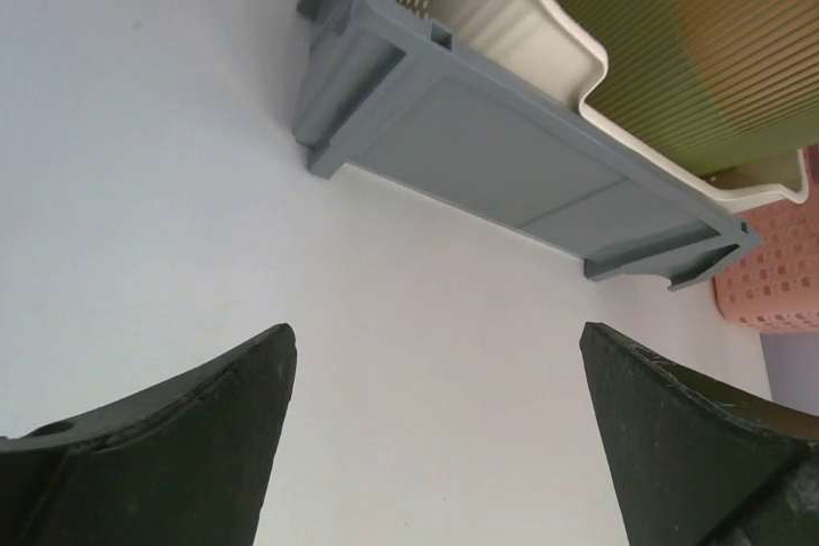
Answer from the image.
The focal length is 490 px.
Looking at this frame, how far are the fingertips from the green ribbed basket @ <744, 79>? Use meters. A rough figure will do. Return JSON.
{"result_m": 0.29}

